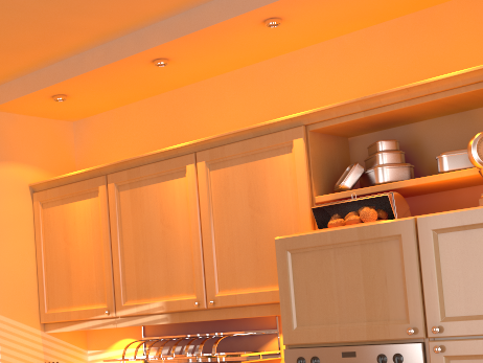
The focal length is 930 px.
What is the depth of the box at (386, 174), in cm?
374.9
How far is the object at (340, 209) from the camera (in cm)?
355.1
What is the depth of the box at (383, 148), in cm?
376.0
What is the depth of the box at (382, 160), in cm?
375.5
